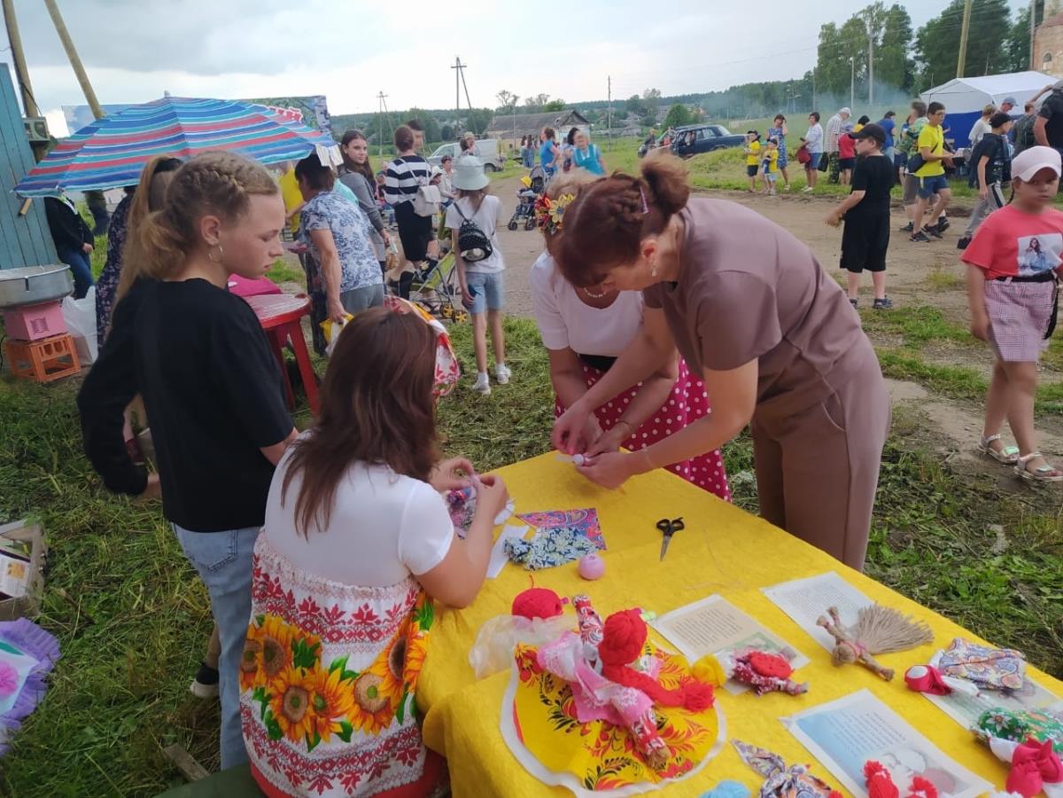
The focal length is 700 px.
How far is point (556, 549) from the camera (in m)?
1.746
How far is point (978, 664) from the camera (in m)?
1.215
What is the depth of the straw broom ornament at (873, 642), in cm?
130.7
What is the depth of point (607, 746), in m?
1.117
